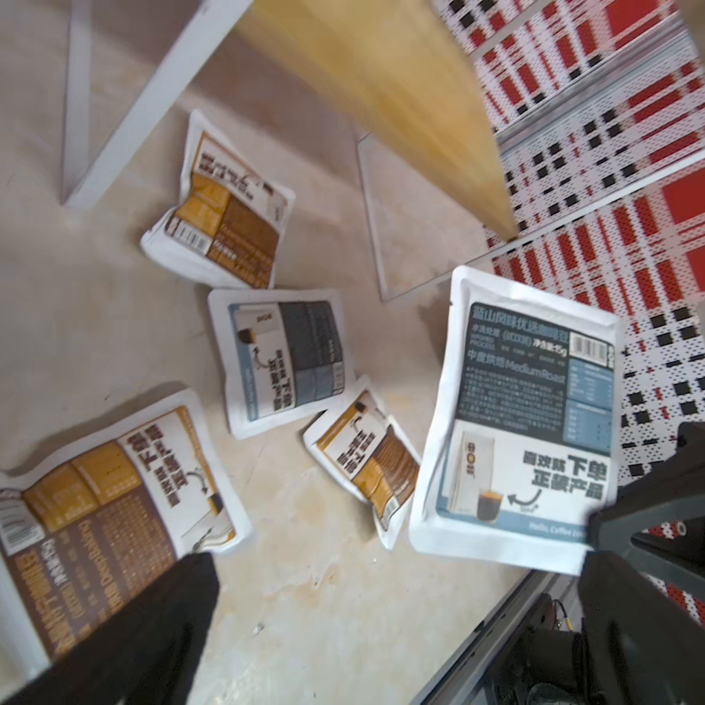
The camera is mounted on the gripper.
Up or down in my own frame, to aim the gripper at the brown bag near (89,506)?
down
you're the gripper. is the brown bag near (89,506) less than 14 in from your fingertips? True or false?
true
